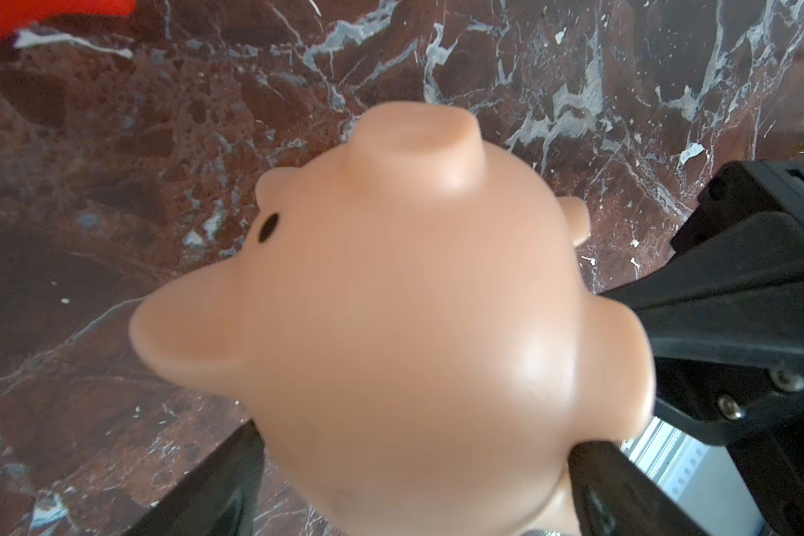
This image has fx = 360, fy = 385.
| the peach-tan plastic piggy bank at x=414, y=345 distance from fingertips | 4.6cm |
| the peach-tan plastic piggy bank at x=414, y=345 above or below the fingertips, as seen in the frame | above |
